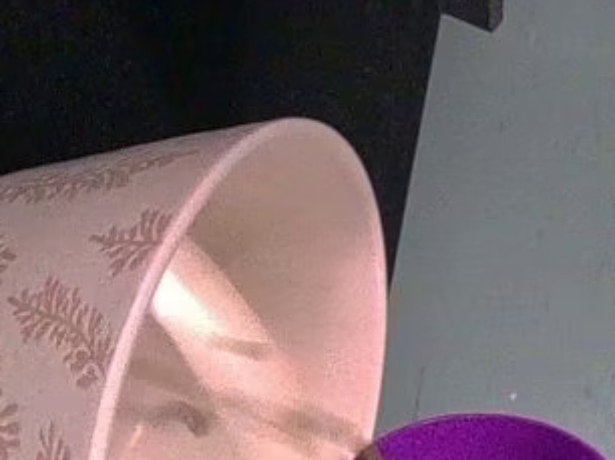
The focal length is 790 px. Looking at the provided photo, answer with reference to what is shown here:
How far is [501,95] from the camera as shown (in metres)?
0.796

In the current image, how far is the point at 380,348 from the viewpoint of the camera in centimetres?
23.8

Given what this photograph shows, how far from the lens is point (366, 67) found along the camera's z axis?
0.405 metres

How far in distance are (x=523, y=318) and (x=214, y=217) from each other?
1.895 ft

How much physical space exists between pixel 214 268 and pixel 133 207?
0.091 meters

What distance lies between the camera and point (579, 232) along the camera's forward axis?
0.735 meters

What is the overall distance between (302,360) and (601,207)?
570mm

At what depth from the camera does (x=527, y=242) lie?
0.753 m

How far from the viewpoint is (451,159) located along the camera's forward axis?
2.633ft

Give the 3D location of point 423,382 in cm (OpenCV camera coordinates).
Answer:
(11.4, 15.0, 76.4)

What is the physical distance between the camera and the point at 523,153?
77.4cm

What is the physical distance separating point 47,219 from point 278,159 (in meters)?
0.051

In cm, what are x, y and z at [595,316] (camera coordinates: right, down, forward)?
(27.0, 8.1, 71.2)

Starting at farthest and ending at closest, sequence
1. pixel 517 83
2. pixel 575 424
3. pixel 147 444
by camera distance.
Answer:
pixel 517 83 > pixel 575 424 > pixel 147 444

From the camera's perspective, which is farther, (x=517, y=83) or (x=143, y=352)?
(x=517, y=83)

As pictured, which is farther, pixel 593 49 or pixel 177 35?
pixel 593 49

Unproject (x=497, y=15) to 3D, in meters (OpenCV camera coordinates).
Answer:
(0.055, -0.063, 0.227)

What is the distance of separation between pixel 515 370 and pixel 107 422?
0.656 meters

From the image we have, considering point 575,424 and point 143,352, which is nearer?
point 143,352

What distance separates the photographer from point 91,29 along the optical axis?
0.229 metres

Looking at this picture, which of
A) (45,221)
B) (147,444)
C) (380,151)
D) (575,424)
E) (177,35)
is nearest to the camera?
(45,221)

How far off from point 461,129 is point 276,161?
650 mm

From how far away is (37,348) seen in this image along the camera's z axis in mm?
136
